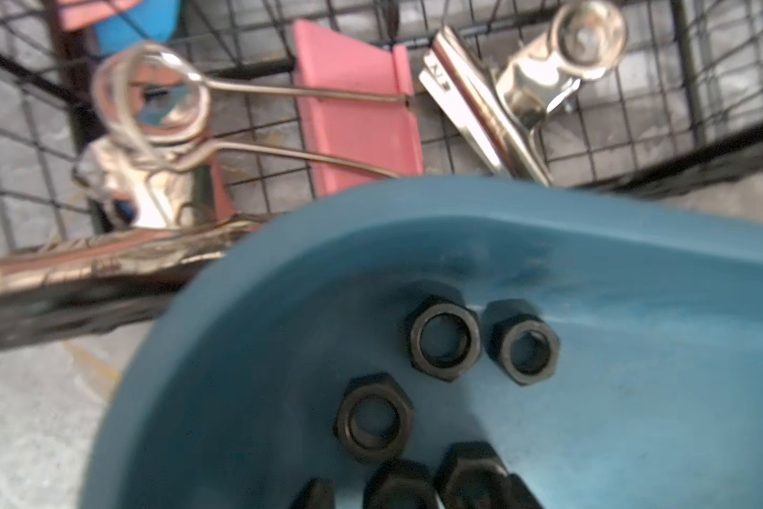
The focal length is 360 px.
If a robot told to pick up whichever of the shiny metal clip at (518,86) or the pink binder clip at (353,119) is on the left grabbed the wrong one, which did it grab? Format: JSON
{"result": "the shiny metal clip"}
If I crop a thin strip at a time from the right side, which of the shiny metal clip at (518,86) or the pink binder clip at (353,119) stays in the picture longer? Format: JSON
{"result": "the pink binder clip"}
